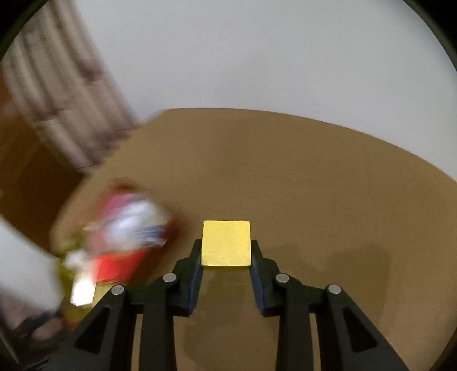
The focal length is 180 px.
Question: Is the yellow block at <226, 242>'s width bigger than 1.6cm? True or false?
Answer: True.

